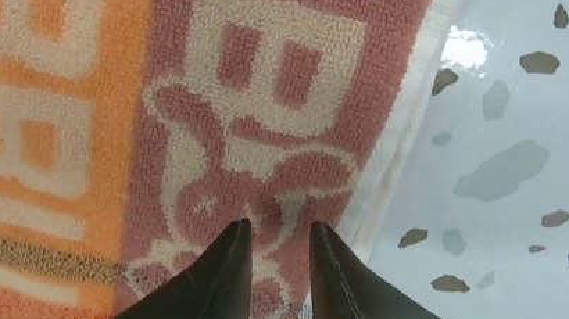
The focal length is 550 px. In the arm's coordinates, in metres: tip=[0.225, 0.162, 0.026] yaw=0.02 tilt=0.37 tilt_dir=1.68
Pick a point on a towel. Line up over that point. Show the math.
Towel: pixel (117, 42)
Going straight down, the gripper lands at: (281, 208)
Error right in the image ≈ -0.040 m
Error up in the image ≈ 0.051 m
Image right, in the arm's axes = (cos(yaw), sin(yaw)) = (cos(0.02), sin(0.02)) = (1.000, 0.020)
Image up, in the arm's axes = (-sin(yaw), cos(yaw)) = (-0.020, 1.000)
Move = error right × image right + error up × image up = -0.040 × (1.000, 0.020) + 0.051 × (-0.020, 1.000) = (-0.041, 0.050) m
Target = tip + move = (0.225, 0.162) + (-0.041, 0.050) = (0.184, 0.212) m
Length of the move = √((-0.041)² + 0.050²) = 0.065 m
Already lined up (within 0.02 m)? 0.065 ≥ 0.02, so no
